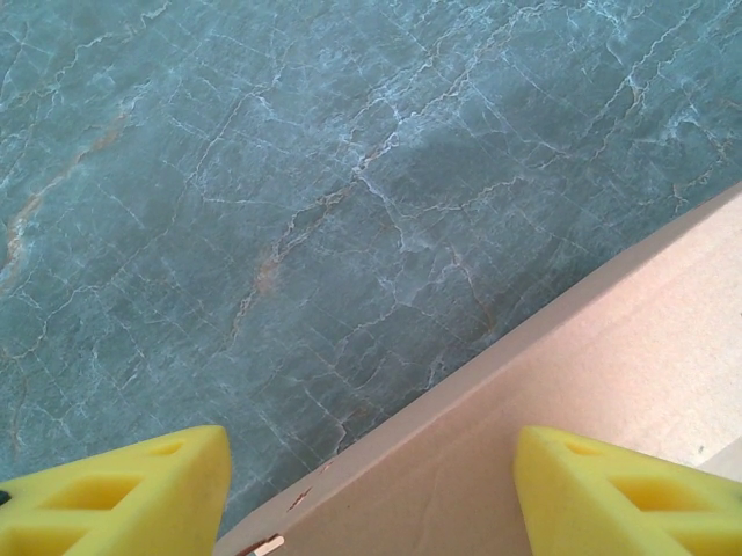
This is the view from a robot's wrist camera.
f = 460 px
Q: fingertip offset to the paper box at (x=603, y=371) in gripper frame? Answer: Right by 49mm, then up by 13mm, then forward by 9mm
